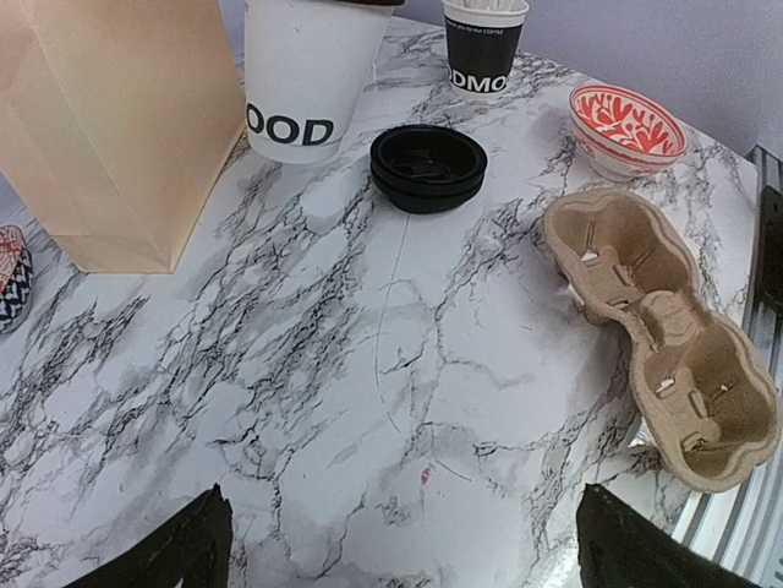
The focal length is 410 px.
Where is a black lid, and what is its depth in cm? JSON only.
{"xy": [428, 164], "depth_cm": 31.8}
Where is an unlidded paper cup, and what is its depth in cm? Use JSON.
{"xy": [482, 37], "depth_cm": 33.7}
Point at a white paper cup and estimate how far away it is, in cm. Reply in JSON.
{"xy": [311, 49], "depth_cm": 17.0}
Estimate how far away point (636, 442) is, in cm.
21.2
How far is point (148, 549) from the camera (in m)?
0.062
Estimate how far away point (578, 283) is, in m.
0.223
